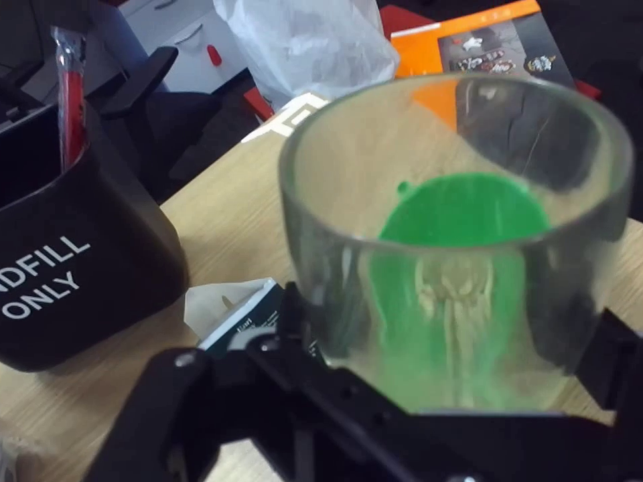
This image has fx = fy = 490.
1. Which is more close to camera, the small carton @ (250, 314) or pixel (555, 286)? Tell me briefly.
Looks like pixel (555, 286).
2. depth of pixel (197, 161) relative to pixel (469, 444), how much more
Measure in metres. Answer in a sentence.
Pixel (197, 161) is 1.864m farther back.
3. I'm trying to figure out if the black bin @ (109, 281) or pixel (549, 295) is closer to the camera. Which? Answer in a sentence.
The nearer one is pixel (549, 295).
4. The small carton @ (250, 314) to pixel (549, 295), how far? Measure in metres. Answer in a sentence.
It's about 0.255m.
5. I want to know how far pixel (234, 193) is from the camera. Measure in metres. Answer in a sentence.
It's roughly 0.535m from the lens.
